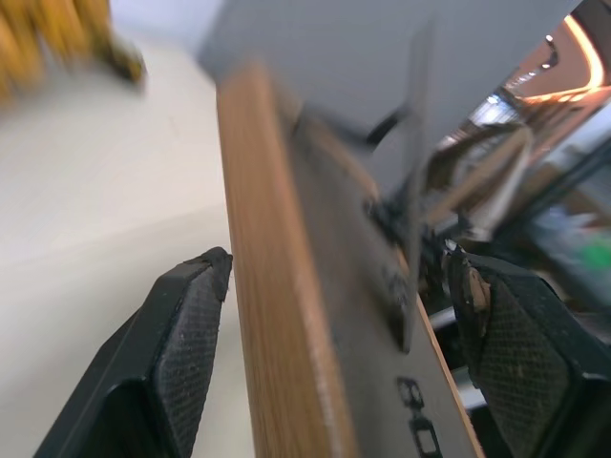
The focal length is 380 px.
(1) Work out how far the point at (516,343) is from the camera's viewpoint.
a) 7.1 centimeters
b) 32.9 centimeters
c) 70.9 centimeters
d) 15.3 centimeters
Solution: a
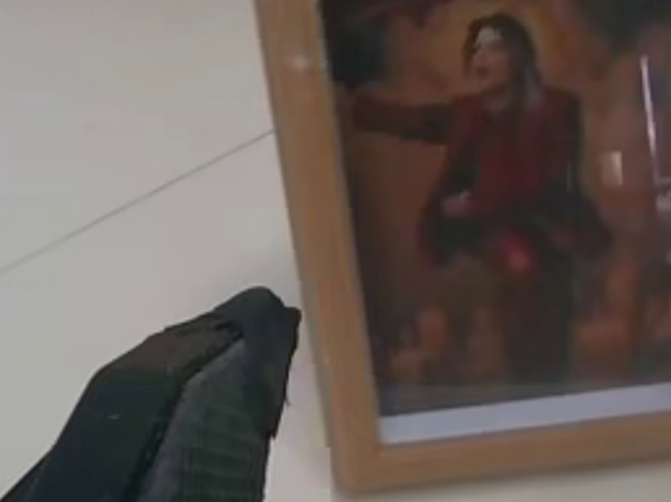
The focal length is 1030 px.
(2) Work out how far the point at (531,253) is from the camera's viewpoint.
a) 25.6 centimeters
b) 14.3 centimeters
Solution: a
